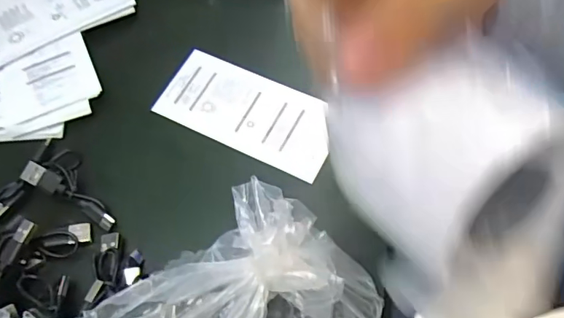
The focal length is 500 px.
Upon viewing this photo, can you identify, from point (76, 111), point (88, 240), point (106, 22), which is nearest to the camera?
point (88, 240)

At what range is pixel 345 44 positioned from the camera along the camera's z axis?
145 millimetres

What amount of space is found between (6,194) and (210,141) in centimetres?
13.0

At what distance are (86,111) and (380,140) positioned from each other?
0.784 ft

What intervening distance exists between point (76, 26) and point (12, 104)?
0.07 m

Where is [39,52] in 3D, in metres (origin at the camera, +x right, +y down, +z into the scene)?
(-0.168, -0.074, 0.349)

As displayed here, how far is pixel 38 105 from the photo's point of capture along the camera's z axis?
1.085ft

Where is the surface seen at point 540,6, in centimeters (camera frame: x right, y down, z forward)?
(12.0, -7.1, 23.3)

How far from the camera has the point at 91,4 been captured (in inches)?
14.31

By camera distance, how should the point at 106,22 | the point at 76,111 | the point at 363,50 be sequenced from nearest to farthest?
the point at 363,50
the point at 76,111
the point at 106,22

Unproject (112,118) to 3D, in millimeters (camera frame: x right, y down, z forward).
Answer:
(-112, -27, 333)

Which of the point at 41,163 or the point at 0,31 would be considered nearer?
the point at 41,163

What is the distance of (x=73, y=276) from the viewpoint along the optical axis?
29.8 cm

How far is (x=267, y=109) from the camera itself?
0.33 m

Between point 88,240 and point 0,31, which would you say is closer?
point 88,240

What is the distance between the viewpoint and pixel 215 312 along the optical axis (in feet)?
0.70

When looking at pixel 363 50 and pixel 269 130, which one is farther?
pixel 269 130

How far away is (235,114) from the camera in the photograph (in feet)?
1.08

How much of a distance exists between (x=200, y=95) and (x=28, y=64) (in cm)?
12.1

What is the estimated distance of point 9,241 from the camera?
28.2 centimetres

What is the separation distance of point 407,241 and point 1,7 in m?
0.35

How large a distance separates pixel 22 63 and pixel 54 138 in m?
0.06

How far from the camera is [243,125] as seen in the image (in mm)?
326
